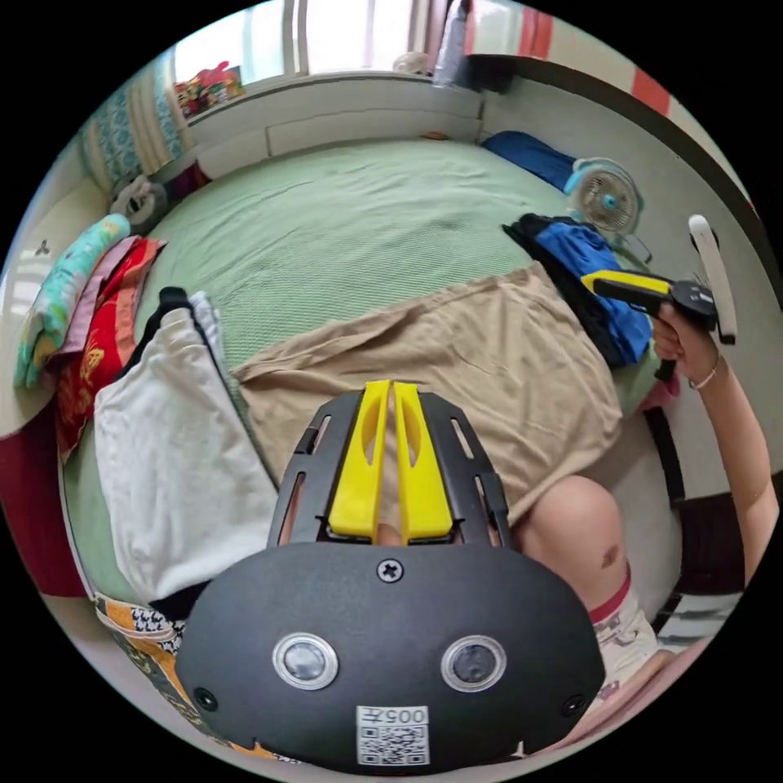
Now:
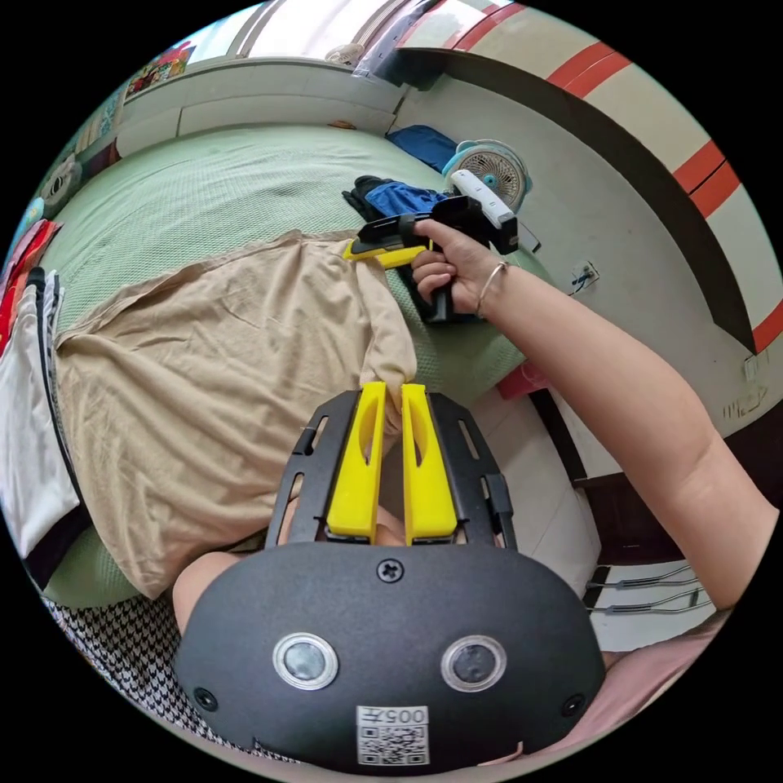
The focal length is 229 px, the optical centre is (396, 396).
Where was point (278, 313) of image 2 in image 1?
[505, 360]
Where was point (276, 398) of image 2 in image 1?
[521, 438]
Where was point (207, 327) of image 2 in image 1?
[445, 371]
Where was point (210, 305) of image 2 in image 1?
[444, 350]
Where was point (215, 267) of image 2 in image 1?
[430, 310]
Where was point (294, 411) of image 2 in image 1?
[532, 447]
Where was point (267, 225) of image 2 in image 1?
[454, 263]
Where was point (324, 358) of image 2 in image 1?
[545, 403]
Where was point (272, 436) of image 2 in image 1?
[516, 468]
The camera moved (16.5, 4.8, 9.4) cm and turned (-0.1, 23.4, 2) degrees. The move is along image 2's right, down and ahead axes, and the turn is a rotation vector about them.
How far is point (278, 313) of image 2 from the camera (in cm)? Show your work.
Match in image 1: (505, 360)
Lens distortion: too large to triangulate
Depth by eye ≈ 24.8 cm
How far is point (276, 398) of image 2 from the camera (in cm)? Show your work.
Match in image 1: (521, 438)
Lens distortion: too large to triangulate
Depth by eye ≈ 21.5 cm
